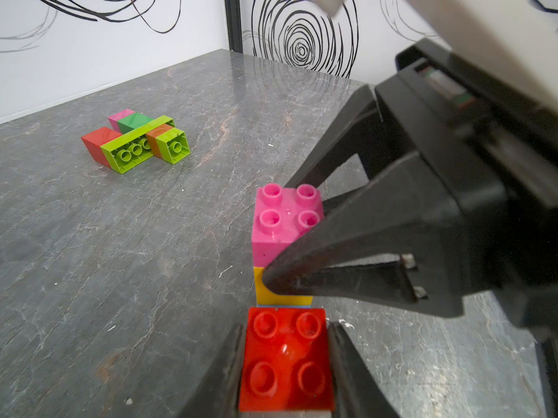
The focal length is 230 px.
### How far off is the red brick at (285, 362) from whoever took this picture?
The red brick at (285, 362) sits about 83 mm away.

### Give the depth of the surface at (519, 316) relative to the camera.
Somewhere near 62 mm.

### So how far away from us is the surface at (371, 236) in this picture?
66 mm from the camera.

### The surface at (74, 326) or the surface at (442, 108): which one is nearer the camera?
That would be the surface at (442, 108).

### How far does the camera sit from the surface at (121, 316)?
Close to 189 mm.

### Which is at less depth: the surface at (337, 242) or the surface at (85, 317)?
The surface at (337, 242) is nearer the lens.

